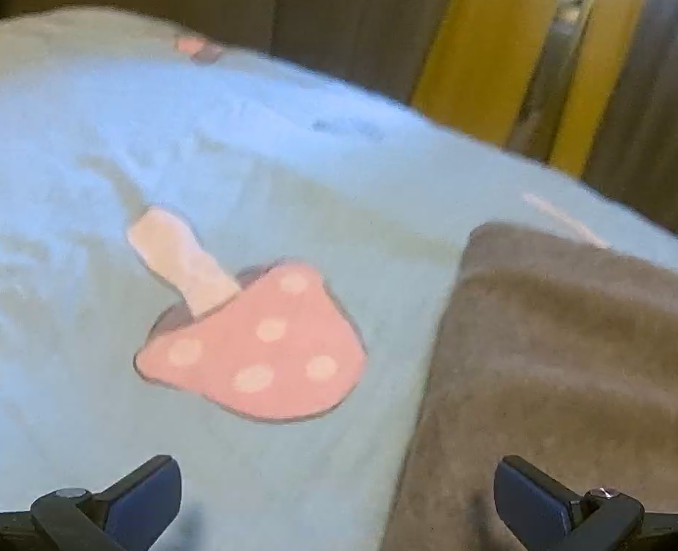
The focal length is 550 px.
Prompt: If you measured straight from the spot at pixel (486,358) to the spot at pixel (104,298) with a ruler, what would you get? (Unit: mm)
Response: 177 mm or so.

Prompt: If you measured straight from the spot at pixel (523,207) to the spot at pixel (652,232) with a ruler, what would you get? (Unit: mm)
Response: 176 mm or so.

Prompt: If you measured straight from the spot at pixel (49,312) to the spot at pixel (144,109) with a ruler, what would you get? (Unit: mm)
Response: 220 mm or so.

